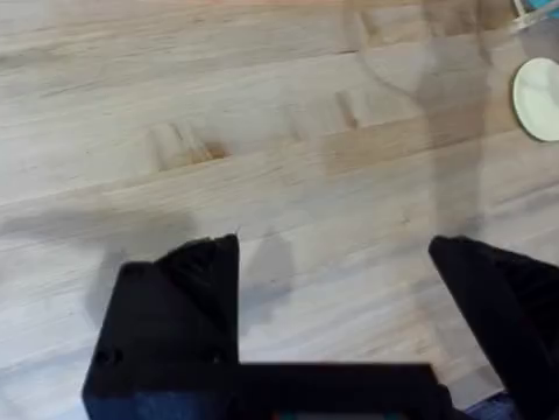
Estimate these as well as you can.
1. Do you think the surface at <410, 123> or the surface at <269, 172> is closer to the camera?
The surface at <269, 172>
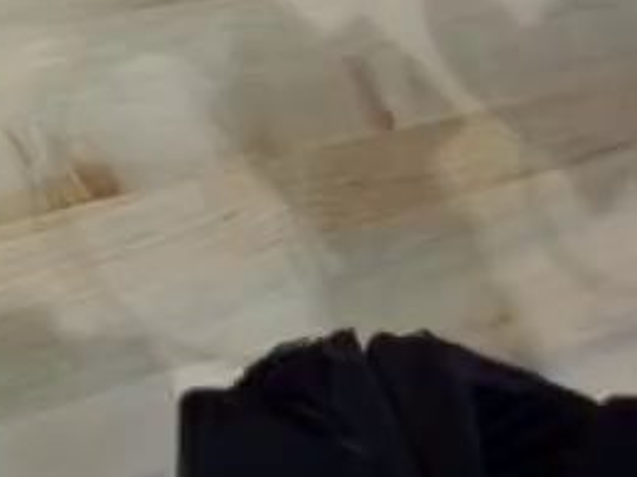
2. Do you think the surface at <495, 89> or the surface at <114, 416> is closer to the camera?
The surface at <114, 416>
